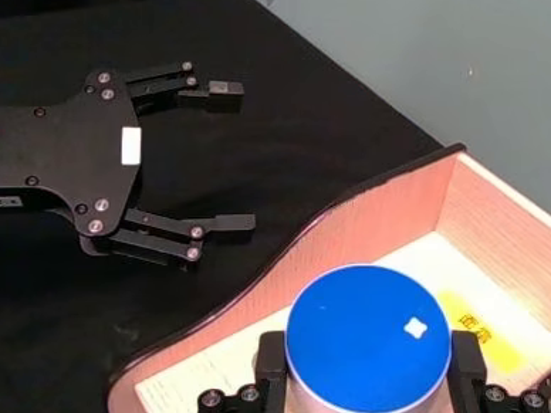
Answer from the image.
Out of pixel (341,352) and pixel (524,375), which one is the farther away? -> That's pixel (524,375).
How far from the camera would you say pixel (212,298) is? Measure in m. -> It's about 0.377 m away.
Please tell me the depth of pixel (105,10) as seen from the camera. Measure in m. -> About 0.699 m.
For my depth test, please say which of pixel (459,56) and pixel (162,230) is the farther object. -> Farther: pixel (459,56)
what depth is pixel (39,291) at
Measure in m. -> The camera is 0.379 m from pixel (39,291).
